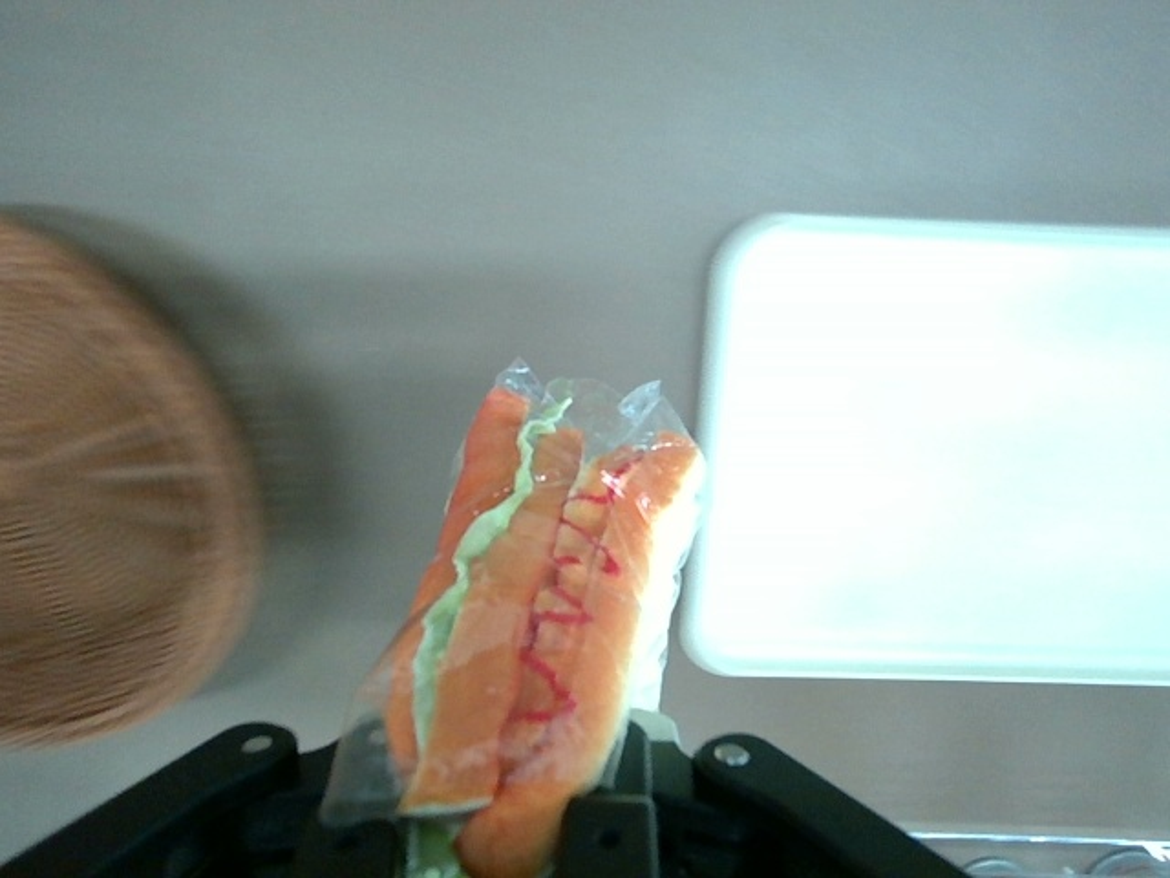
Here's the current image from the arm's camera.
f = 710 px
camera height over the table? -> The camera is at 14.6 inches.
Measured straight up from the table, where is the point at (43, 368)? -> It's 0.7 inches up.
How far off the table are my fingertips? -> The drop is 9.2 inches.
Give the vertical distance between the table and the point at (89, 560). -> It's 0.6 inches up.
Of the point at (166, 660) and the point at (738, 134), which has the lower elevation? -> It's the point at (738, 134).
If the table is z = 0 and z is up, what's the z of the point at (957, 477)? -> Its height is 0.0 inches.
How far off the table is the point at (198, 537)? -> It's 0.7 inches up.
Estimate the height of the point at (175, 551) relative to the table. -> Its height is 0.6 inches.
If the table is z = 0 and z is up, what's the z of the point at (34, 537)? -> Its height is 0.7 inches.
